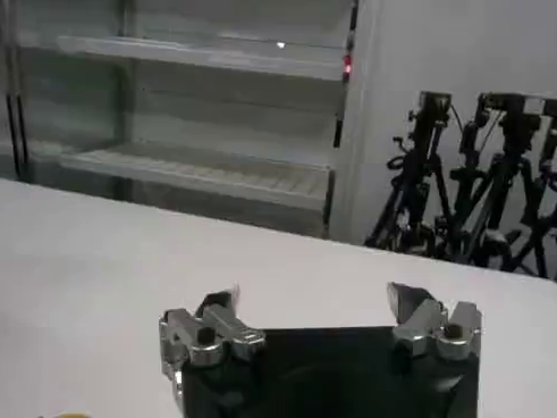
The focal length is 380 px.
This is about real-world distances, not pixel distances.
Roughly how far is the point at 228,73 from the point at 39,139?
2.189 feet

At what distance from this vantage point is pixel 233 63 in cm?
107.3

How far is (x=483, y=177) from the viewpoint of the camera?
1.040m

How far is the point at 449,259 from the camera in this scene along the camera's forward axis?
3.756 feet

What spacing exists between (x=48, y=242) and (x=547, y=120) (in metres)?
1.454

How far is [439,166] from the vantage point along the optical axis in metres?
1.143

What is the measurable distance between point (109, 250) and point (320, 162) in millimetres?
1003

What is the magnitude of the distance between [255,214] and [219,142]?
318 mm

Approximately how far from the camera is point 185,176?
1.190m

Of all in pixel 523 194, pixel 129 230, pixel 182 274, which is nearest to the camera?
pixel 182 274

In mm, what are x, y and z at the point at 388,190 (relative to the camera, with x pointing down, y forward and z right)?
(-75, 1479, 442)

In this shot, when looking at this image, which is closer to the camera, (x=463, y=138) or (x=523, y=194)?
(x=463, y=138)

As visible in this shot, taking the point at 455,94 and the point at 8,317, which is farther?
the point at 455,94

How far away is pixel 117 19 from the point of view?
1.480 meters

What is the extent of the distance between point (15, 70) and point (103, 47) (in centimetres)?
25.2

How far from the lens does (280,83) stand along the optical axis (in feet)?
4.579

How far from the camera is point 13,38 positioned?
1103mm

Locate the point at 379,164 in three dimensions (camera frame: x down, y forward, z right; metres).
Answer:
(-0.177, 1.467, 0.401)

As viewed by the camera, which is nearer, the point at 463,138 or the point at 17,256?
the point at 17,256

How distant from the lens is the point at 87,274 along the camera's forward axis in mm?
477

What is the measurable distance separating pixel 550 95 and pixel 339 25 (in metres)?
0.826

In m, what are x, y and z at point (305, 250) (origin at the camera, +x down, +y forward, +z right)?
(0.066, 0.596, 0.044)

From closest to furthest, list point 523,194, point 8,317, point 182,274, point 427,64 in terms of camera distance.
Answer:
point 8,317 → point 182,274 → point 523,194 → point 427,64
